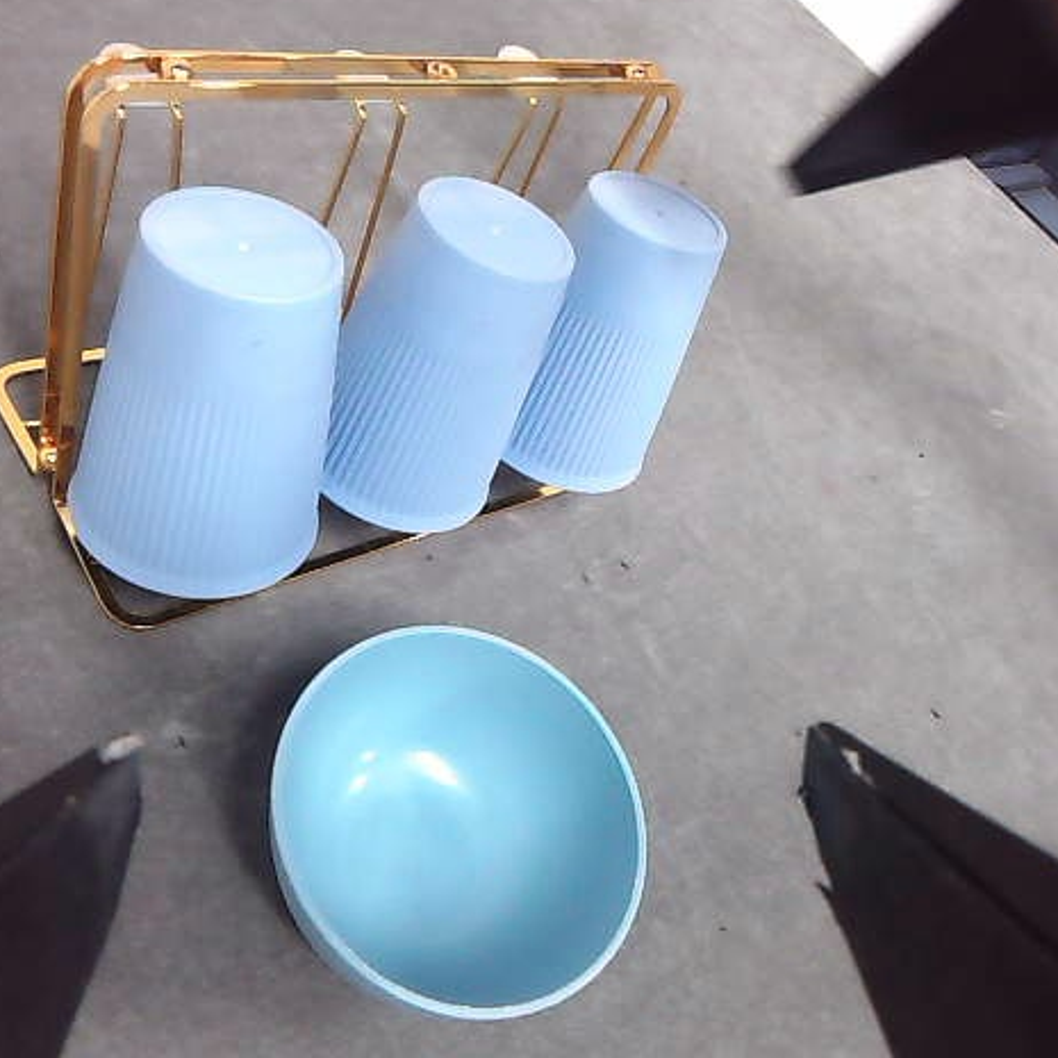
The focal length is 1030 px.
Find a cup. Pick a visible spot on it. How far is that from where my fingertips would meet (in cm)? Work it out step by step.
Where the fingertips would meet: pixel (483, 761), depth ≈ 12.3 cm
Cup: pixel (196, 478), depth ≈ 29.9 cm
Ahead = object depth − fingertip depth = 29.9 − 12.3 = 17.6 cm
Right of the fingertips ≈ -8.1 cm
Down from the fingertips ≈ -4.0 cm
Straight-line distance = √(ahead² + right² + down²) = √(17.6² + (-8.1)² + (-4.0)²) = 19.8 cm
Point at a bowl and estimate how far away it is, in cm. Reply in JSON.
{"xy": [460, 817], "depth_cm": 35.8}
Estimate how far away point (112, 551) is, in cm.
32.1
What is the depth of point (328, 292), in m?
0.282
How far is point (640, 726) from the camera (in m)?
0.426
